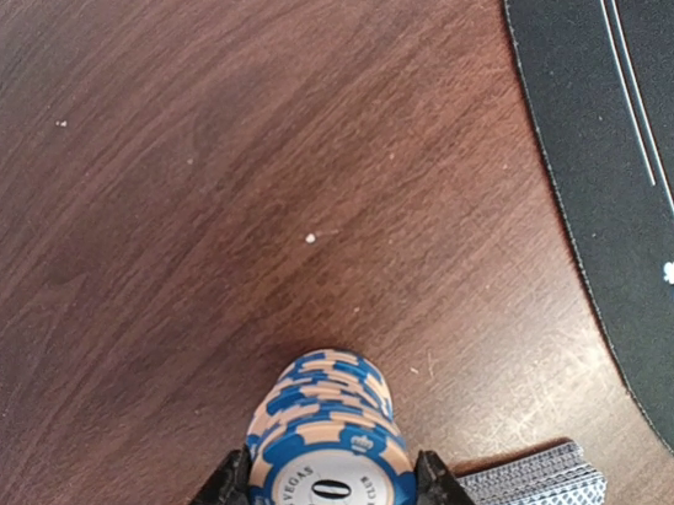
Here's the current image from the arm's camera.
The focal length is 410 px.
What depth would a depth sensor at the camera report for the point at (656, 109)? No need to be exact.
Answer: 126 mm.
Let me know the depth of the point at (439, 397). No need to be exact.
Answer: 134 mm.
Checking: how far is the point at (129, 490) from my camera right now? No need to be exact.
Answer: 139 mm.
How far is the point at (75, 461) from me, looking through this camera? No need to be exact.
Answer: 139 mm.
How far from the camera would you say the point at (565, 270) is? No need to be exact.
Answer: 132 mm.
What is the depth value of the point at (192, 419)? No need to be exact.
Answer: 137 mm.
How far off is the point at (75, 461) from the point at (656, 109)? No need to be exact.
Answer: 284 mm.
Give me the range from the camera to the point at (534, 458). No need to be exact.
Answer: 131 mm.
